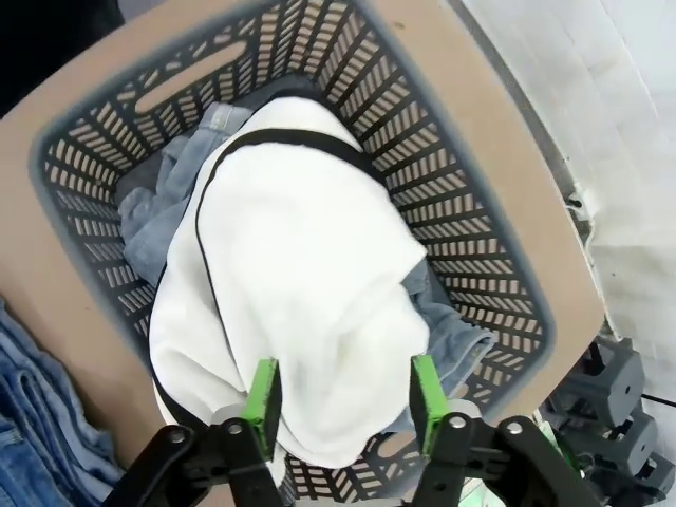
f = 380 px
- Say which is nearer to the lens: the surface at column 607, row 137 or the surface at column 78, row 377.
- The surface at column 78, row 377.
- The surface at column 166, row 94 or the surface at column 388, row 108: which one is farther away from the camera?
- The surface at column 388, row 108.
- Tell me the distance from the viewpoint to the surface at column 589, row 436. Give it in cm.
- 143.2 centimetres.
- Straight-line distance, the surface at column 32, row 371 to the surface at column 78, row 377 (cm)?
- 4.5 centimetres.
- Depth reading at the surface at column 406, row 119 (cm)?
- 24.6 centimetres.
